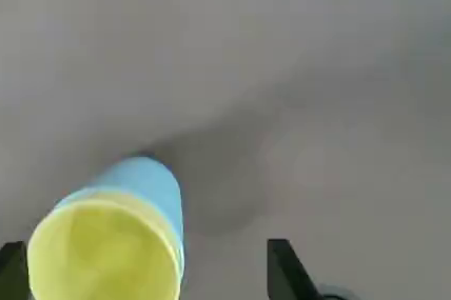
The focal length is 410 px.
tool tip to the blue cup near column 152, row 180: 8.3cm
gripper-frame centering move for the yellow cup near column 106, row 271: left by 2.6cm, then down by 4.1cm
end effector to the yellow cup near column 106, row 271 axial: 5.3cm
